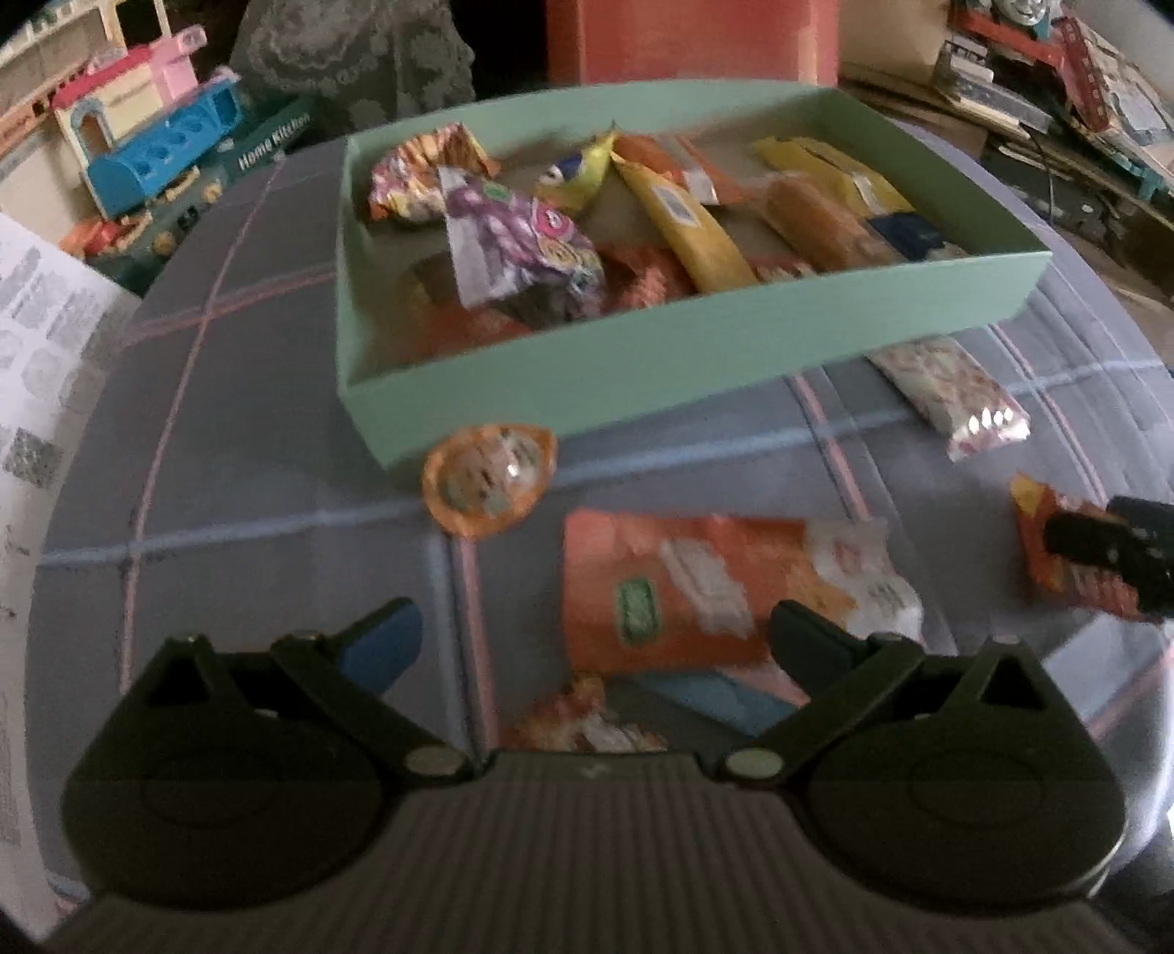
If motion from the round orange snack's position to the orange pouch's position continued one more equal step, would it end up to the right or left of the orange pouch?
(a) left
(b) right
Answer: b
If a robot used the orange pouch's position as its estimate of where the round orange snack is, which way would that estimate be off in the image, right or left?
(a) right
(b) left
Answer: a
